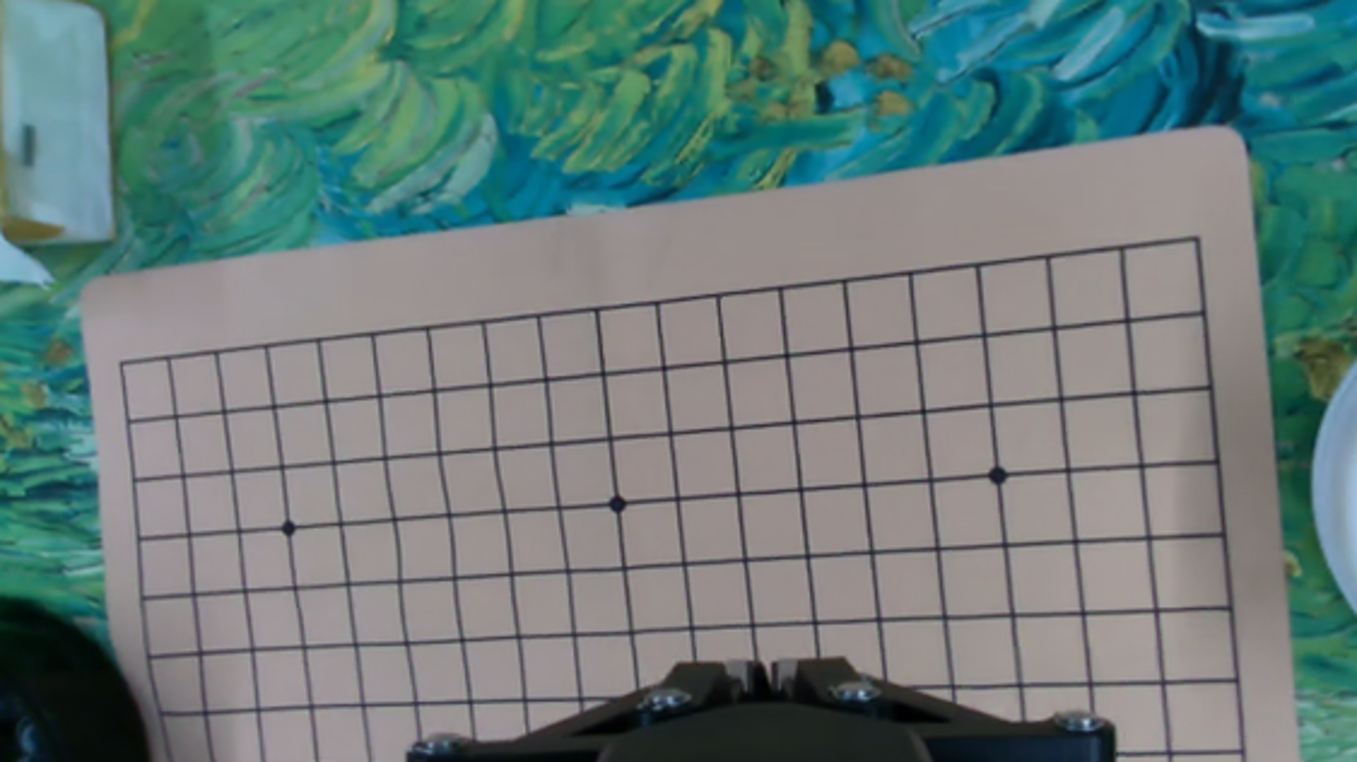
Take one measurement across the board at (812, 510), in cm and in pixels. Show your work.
Physical size ≈ 44.3 cm
Endpoints: (108, 572), (1273, 471)
Apparent size = √((1273 - 108)² + (572 - 471)²) = 1169 px
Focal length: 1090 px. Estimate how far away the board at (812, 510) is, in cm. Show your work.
Depth = focal length × physical size / apparent size = 1090 × 44.3 / 1169 = 41.3 cm
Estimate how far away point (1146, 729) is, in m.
0.361
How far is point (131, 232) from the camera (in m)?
0.436
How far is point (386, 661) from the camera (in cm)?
42.2
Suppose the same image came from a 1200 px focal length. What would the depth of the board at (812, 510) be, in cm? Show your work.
Depth = focal length × physical size / apparent size = 1200 × 44.3 / 1169 = 45.5 cm
